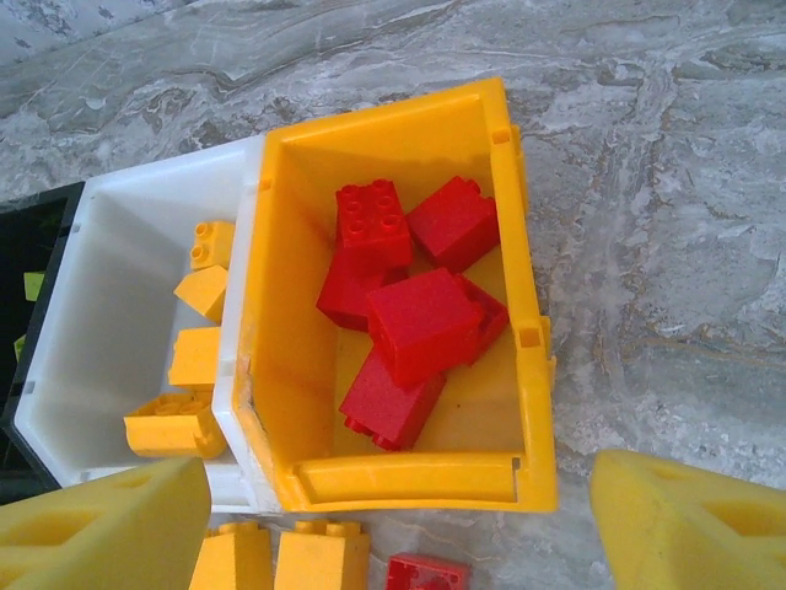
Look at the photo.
### State which way the white bin at <113, 322> must move sideways for it to be horizontally centred in the photo.
A: right
B: left
A

### Looking at this image, would you say the orange plastic bin at <482, 454> sits more than 50 mm from the gripper's fingertips in a direct line?
A: Yes
B: No
A

### Which way must the white bin at <113, 322> move to reach the red lego at <455, 226>, left or right?
A: right
B: left
A

### In image coordinates, must the red lego at <455, 226> move up or down to reach the orange plastic bin at <482, 454>?
A: up
B: down
B

### Relative to the photo, should the white bin at <113, 322> be pushed down or up so it arrives at the orange plastic bin at <482, 454>?
A: up
B: down
B

